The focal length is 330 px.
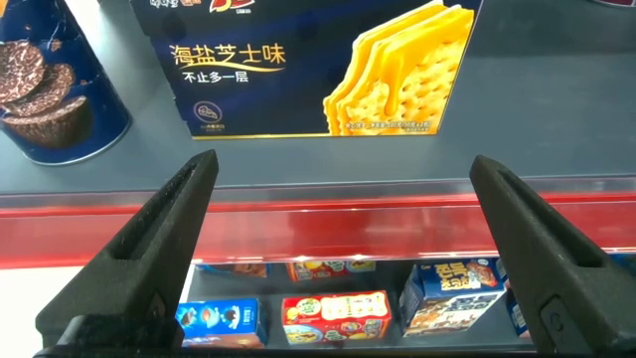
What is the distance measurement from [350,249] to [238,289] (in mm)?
387

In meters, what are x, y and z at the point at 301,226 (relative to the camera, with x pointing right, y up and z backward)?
(-0.009, -0.024, -0.182)

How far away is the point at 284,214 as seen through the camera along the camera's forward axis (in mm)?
179

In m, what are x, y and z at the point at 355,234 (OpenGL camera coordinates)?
(0.022, -0.029, -0.185)

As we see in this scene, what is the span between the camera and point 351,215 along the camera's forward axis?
0.587 feet

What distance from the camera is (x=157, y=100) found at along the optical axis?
0.233 m

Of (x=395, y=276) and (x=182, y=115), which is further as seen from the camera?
(x=395, y=276)

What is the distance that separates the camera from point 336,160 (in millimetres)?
193

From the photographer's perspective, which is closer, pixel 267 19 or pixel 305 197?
pixel 267 19

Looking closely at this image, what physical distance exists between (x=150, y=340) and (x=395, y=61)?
0.155 m

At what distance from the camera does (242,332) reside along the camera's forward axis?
0.409 metres

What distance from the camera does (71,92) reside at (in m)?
0.175

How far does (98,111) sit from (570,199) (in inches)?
10.84

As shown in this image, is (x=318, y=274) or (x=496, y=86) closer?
(x=496, y=86)

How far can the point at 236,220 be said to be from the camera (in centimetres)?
18.1

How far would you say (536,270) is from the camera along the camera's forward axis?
0.279ft

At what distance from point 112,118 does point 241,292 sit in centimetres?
38.4
